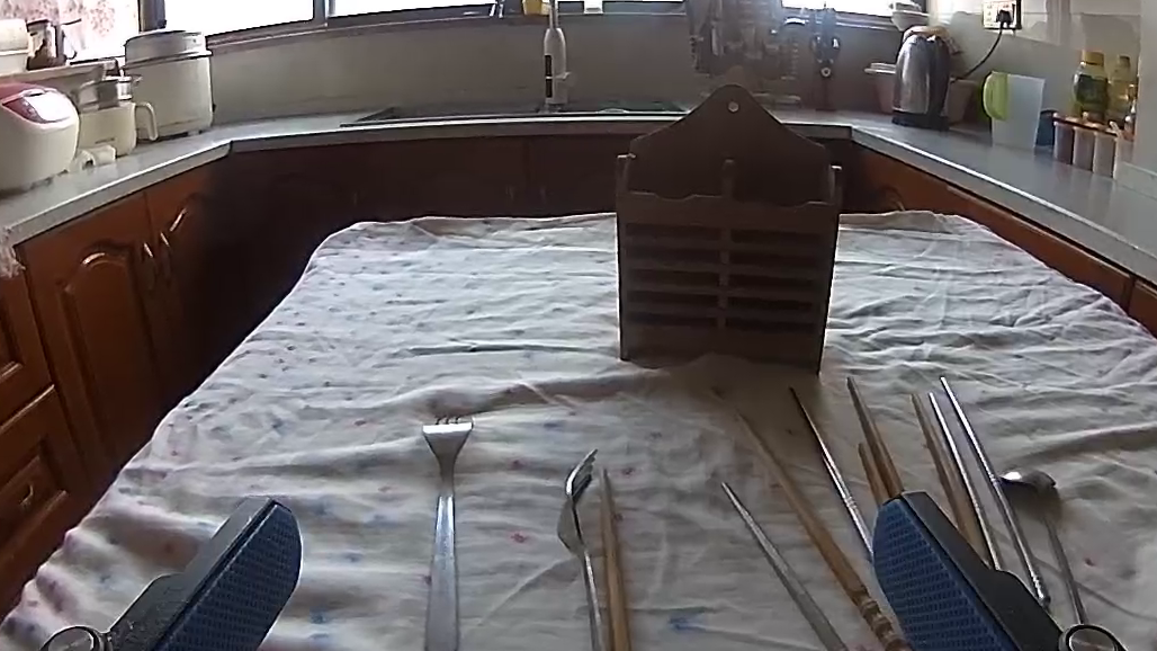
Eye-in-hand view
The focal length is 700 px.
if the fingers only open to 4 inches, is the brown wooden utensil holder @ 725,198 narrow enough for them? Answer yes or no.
no
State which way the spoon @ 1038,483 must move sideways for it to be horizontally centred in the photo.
left
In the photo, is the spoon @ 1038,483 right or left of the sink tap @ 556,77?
right
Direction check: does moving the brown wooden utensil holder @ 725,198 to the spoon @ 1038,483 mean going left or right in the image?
right
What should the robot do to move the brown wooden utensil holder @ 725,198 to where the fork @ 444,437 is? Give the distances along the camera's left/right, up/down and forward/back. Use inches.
6.5 inches to the left, 5.4 inches down and 2.6 inches back
